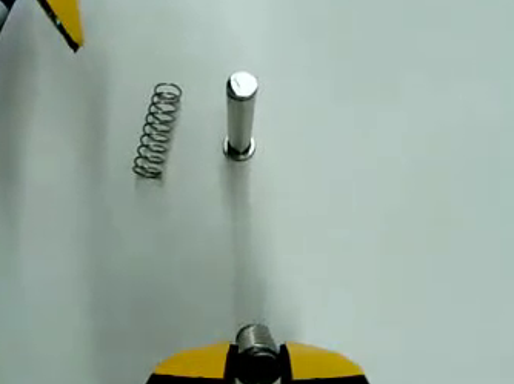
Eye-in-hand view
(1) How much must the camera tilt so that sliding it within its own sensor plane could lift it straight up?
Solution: approx. 73 degrees
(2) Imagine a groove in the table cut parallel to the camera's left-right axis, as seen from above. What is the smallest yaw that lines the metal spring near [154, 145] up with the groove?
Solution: approx. 82 degrees
